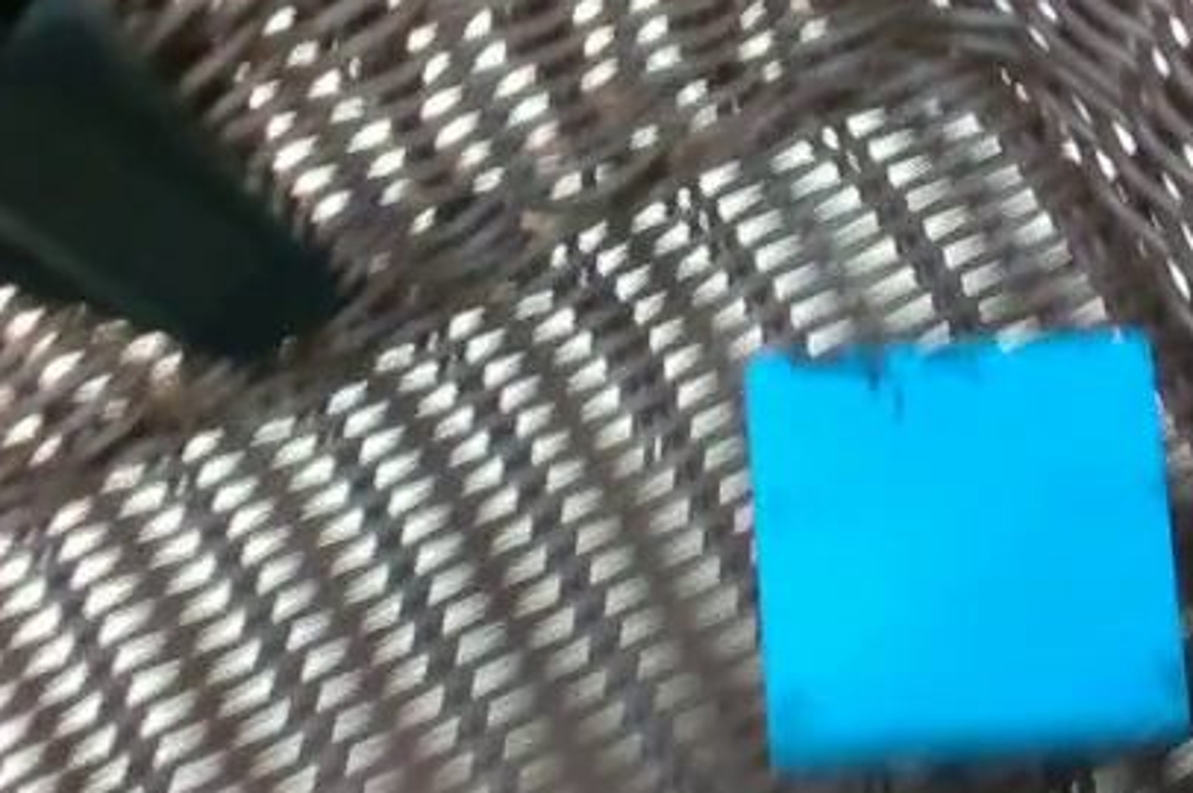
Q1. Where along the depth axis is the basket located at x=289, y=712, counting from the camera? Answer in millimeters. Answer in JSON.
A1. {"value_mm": 344}

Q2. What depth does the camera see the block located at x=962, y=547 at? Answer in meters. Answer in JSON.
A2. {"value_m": 0.217}

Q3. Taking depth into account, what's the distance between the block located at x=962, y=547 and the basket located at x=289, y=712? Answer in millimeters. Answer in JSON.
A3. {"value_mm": 171}

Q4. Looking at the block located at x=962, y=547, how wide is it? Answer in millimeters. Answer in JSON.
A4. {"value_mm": 50}

